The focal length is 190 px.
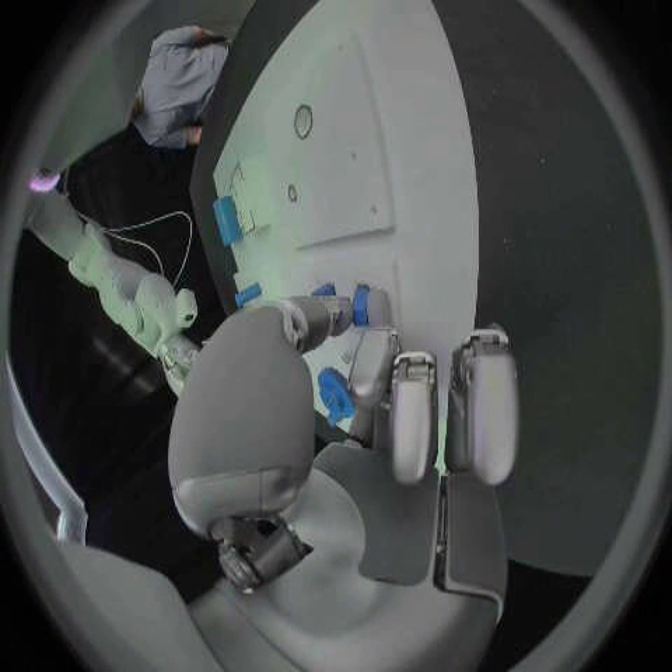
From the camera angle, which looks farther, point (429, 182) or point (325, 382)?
point (325, 382)

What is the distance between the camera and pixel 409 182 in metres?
0.092

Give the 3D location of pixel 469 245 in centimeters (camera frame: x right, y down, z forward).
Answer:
(7.2, -3.9, 8.5)

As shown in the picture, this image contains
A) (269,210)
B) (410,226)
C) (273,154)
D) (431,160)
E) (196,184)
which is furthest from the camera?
(196,184)

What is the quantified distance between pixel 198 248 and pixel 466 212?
71.8 cm

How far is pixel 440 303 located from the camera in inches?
4.31

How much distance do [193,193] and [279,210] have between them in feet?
1.622

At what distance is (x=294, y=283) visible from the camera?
205 mm

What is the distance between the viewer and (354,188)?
0.108m

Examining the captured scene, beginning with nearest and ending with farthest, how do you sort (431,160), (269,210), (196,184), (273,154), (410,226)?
1. (431,160)
2. (410,226)
3. (273,154)
4. (269,210)
5. (196,184)

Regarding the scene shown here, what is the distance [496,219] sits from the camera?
0.230 ft

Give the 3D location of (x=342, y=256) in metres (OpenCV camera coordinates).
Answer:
(0.003, -0.050, 0.146)

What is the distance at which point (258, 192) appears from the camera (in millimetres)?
176

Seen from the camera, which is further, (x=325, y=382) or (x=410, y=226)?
(x=325, y=382)

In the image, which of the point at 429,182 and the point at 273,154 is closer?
the point at 429,182

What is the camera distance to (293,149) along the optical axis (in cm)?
12.3

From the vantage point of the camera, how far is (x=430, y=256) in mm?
103

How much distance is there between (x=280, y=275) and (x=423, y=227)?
172mm

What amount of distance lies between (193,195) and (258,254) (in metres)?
0.433

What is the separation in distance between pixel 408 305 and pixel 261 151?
195 mm

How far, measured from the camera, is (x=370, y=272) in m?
0.131

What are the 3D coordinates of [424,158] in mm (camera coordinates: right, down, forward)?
(47, -77, 80)

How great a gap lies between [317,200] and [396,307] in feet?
0.290
